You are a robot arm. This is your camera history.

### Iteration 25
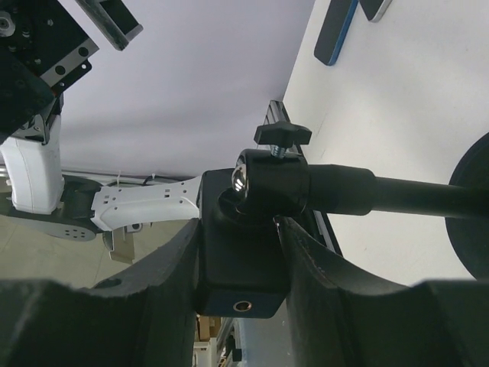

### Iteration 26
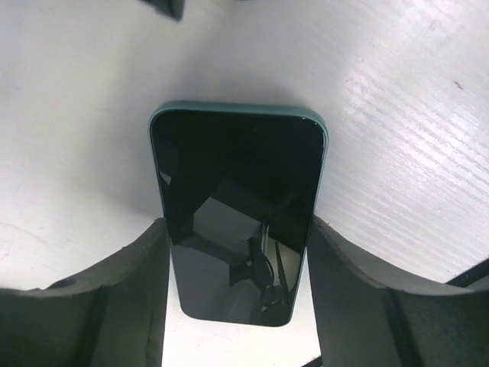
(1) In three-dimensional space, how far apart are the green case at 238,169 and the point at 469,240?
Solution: 12.2 cm
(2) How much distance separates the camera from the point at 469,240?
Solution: 14.8 cm
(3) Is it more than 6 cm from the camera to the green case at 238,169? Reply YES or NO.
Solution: YES
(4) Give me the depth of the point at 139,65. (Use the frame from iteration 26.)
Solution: 11.1 cm
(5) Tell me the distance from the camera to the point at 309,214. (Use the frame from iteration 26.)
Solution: 13.6 cm
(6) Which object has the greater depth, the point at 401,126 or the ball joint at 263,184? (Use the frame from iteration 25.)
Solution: the point at 401,126
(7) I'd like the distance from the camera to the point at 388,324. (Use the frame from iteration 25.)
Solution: 4.7 cm
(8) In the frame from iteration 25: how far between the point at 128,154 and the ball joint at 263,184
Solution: 76.3 cm
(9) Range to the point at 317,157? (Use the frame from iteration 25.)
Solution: 45.8 cm
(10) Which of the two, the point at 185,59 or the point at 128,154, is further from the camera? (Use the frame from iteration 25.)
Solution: the point at 128,154
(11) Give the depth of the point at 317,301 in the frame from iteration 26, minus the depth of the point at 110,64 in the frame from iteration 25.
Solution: -52.0 cm
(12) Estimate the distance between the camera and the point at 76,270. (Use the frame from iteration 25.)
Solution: 151.9 cm
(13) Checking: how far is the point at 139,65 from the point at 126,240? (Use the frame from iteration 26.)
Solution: 9.8 cm
